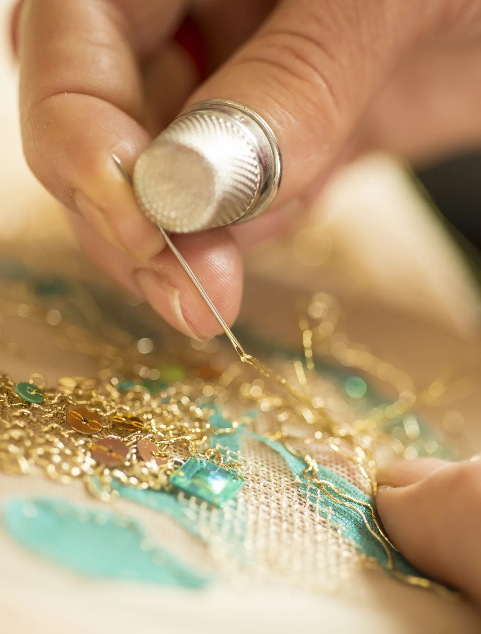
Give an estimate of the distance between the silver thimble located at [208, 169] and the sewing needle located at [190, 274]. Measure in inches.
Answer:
About 0.8 inches.
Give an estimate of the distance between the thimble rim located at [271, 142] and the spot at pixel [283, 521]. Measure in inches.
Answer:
About 2.1 inches.
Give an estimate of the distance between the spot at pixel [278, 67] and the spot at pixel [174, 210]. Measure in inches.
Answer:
About 1.2 inches.
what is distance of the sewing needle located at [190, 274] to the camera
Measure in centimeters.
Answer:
Its depth is about 12.7 centimeters.
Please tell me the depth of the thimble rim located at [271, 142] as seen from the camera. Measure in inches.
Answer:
Depth: 4.9 inches.
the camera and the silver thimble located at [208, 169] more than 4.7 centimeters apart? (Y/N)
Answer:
Y
